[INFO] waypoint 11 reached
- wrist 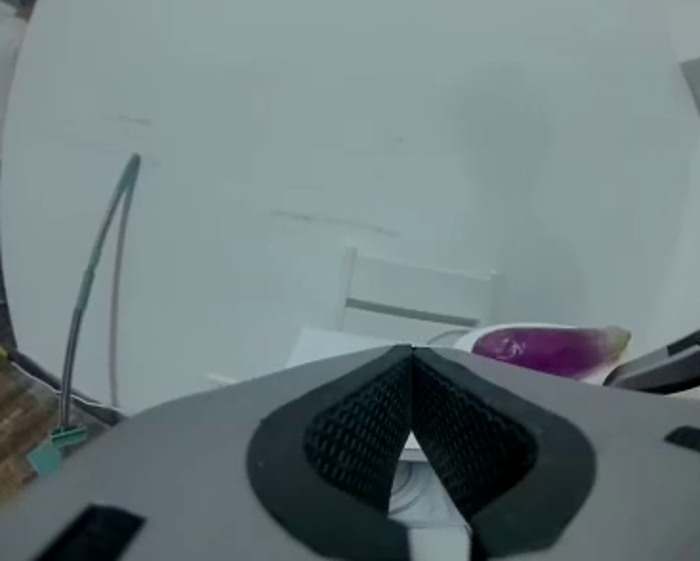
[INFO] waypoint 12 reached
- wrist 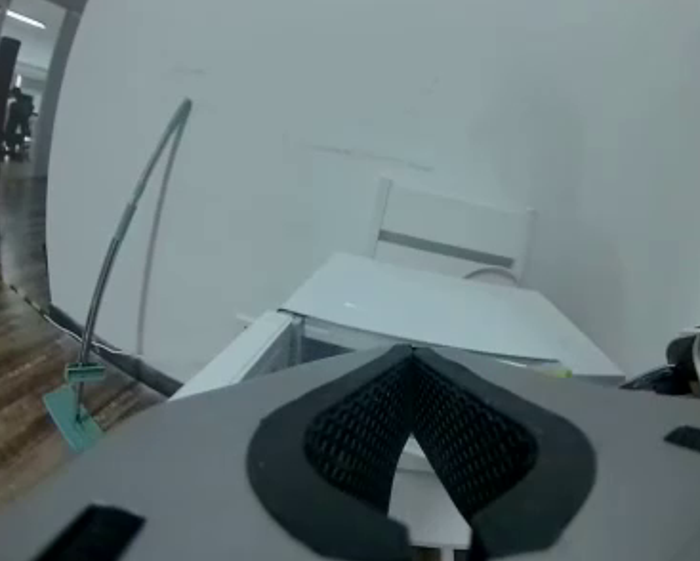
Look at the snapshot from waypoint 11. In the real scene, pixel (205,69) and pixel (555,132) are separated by 33 inches, point to point.
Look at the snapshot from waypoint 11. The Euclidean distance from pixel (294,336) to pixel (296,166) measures 15 inches.
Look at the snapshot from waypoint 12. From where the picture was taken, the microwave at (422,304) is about 17 inches away.
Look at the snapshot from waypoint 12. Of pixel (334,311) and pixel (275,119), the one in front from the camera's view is pixel (334,311).
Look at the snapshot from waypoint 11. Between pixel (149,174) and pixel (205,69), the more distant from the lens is pixel (149,174).
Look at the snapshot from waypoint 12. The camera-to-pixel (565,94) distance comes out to 17 inches.
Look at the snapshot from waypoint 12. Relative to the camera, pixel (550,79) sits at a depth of 17 inches.
